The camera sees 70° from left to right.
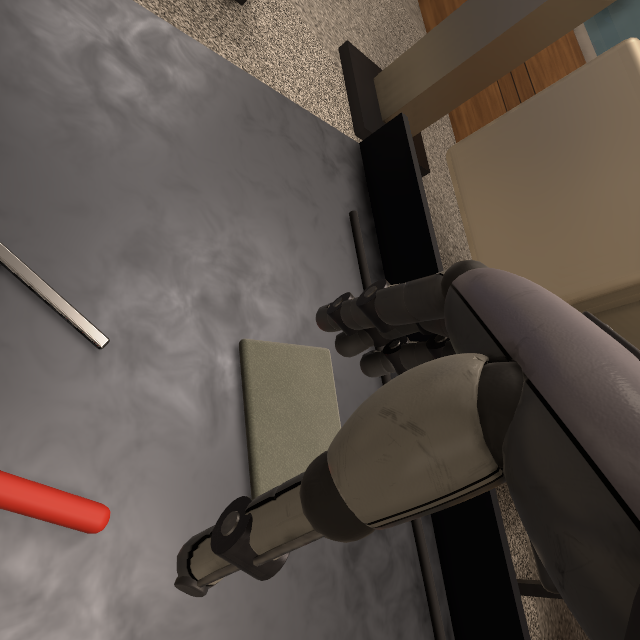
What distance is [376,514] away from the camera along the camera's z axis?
0.280ft

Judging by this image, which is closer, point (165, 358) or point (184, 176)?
point (165, 358)

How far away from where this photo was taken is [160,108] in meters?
0.593

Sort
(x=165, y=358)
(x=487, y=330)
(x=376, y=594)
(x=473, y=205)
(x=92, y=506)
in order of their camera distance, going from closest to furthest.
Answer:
(x=487, y=330) < (x=92, y=506) < (x=165, y=358) < (x=376, y=594) < (x=473, y=205)

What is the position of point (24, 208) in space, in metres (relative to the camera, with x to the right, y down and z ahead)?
(-0.282, -0.106, 0.432)

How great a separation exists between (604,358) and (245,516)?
8.1 centimetres

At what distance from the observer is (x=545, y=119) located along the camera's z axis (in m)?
1.913

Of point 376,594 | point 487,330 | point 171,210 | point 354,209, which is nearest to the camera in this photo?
point 487,330

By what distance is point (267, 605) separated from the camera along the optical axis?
1.594 feet

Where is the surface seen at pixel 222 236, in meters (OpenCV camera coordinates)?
(-0.129, -0.111, 0.602)

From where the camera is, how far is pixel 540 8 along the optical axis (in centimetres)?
232.1

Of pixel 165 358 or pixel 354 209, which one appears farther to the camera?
pixel 354 209

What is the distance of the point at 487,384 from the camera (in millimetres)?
77

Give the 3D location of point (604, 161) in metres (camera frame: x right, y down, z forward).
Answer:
(1.089, -0.607, 1.736)

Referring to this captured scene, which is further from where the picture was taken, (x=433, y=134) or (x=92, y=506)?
(x=433, y=134)

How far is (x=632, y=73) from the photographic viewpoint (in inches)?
67.19

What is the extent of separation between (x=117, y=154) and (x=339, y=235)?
0.387 meters

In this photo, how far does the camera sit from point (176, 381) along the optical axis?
0.490m

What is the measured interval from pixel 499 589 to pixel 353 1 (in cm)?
395.2

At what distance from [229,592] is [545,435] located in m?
0.489

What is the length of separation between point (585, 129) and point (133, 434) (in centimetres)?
202.9

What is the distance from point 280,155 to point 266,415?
17.21 inches

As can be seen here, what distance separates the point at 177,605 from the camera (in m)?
0.421
